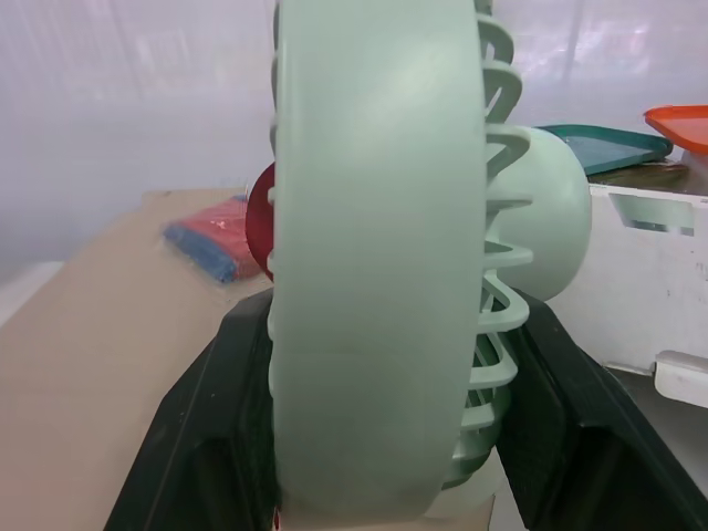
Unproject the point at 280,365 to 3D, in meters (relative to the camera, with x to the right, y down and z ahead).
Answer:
(-0.010, 0.013, 0.057)

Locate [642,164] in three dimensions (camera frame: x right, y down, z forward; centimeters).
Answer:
(32.8, -11.5, 49.6)

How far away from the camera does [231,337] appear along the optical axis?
0.068 meters

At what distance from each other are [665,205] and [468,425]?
37.2 cm

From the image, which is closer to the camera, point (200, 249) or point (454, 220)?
point (454, 220)

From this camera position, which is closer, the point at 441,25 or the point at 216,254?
the point at 441,25

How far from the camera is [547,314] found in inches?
2.90

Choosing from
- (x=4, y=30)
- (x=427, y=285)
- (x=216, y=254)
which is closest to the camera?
(x=427, y=285)

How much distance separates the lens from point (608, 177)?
0.472 m

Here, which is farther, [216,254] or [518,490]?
[216,254]

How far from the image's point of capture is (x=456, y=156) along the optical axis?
57 millimetres

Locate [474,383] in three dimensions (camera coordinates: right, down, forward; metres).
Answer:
(0.017, 0.017, 0.062)

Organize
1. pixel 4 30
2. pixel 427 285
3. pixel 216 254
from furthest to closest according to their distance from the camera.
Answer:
pixel 4 30 > pixel 216 254 > pixel 427 285

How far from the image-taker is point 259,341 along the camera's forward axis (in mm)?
68

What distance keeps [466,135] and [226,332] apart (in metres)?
0.046

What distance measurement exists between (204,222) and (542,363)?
0.462 metres

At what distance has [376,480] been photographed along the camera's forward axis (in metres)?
0.062

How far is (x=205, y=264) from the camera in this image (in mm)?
428

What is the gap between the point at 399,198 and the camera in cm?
5.6

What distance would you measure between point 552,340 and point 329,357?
36 millimetres

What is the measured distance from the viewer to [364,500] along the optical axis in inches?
2.53

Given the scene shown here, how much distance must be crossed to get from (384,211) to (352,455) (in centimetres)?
3.4
